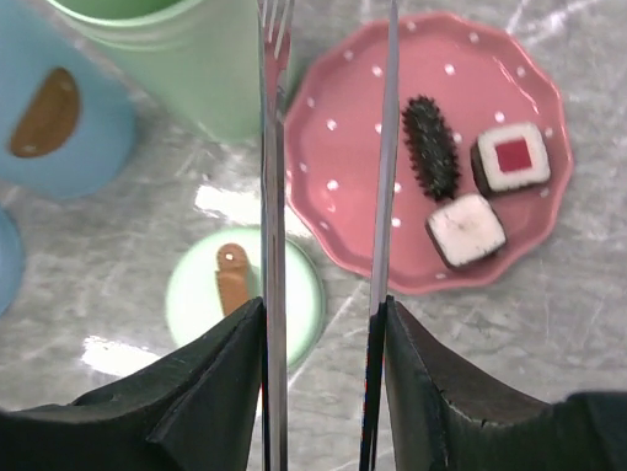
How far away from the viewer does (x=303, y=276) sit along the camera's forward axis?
0.326 m

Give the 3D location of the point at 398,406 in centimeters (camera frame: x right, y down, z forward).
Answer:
(1.9, 3.8, 10.5)

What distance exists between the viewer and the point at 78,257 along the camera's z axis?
36.8cm

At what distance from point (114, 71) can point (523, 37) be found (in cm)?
31.1

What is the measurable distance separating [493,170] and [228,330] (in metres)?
0.244

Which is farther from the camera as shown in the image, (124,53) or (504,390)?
(124,53)

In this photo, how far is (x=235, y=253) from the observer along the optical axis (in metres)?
0.327

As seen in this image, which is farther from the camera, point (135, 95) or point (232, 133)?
point (135, 95)

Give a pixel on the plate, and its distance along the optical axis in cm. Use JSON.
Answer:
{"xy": [478, 70], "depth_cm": 34.3}

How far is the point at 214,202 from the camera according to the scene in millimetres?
362

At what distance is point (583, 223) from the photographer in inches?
12.97

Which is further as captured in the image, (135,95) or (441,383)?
(135,95)

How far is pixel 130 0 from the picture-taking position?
308mm

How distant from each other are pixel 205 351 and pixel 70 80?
25.7 centimetres

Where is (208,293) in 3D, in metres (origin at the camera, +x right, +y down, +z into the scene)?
(-0.070, 0.039, 0.327)

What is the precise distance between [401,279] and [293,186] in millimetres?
97

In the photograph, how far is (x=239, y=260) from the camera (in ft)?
1.070

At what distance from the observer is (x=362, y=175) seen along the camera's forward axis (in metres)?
0.343
